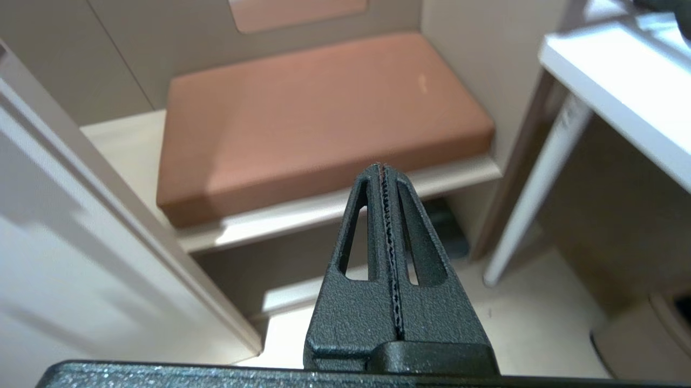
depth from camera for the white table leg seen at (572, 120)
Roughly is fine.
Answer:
555 mm.
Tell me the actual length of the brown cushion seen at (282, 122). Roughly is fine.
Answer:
676 mm.
